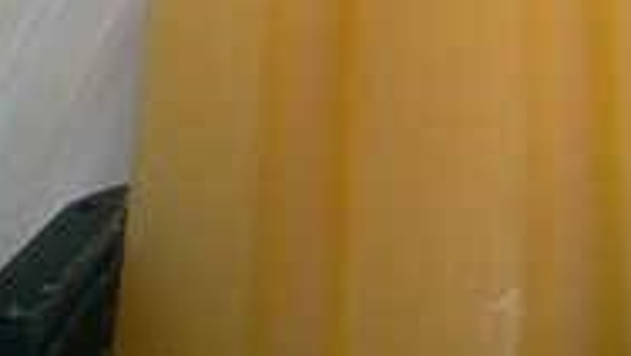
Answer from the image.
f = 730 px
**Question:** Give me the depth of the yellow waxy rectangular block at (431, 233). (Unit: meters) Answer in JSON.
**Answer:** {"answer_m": 0.071}

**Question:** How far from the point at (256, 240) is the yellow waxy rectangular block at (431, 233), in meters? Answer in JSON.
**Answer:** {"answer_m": 0.017}

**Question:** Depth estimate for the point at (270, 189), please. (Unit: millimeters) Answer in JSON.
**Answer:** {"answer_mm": 75}

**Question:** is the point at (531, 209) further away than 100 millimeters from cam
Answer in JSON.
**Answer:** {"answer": false}

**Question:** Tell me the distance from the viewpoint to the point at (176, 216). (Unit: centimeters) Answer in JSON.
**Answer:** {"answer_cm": 7.5}

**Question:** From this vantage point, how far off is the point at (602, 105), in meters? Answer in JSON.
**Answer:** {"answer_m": 0.086}

